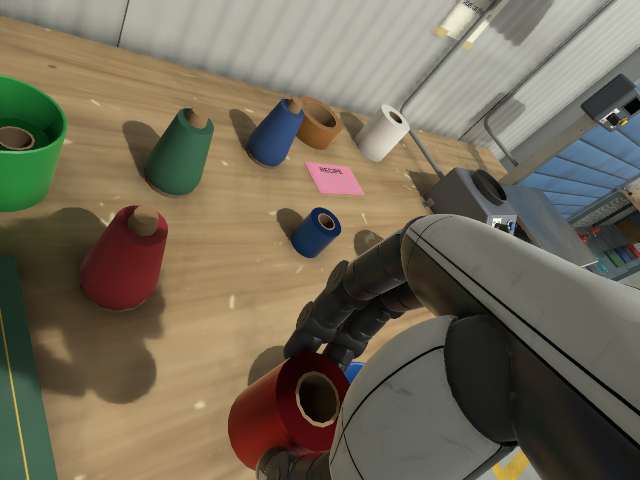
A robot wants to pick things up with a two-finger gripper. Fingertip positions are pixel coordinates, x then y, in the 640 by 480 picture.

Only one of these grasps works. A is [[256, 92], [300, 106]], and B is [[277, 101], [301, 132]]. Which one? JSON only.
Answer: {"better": "B", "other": "misses"}

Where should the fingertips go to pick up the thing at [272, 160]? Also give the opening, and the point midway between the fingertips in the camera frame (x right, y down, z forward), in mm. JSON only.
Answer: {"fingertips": [[269, 101], [301, 134]], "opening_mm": 74, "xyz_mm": [-54, -194, 602]}

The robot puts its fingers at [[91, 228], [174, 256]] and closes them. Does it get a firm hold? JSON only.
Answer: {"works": true}

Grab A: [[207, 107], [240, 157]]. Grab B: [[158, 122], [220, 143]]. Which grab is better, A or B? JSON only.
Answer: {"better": "B", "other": "misses"}

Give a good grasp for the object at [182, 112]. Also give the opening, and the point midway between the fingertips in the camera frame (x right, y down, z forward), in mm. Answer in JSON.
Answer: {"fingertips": [[160, 120], [217, 149]], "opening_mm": 70, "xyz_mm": [-156, -125, 453]}

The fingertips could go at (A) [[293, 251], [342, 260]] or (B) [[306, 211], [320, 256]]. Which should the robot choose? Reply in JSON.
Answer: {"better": "B", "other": "slips"}

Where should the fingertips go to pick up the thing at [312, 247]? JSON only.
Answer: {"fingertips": [[297, 216], [333, 250]]}

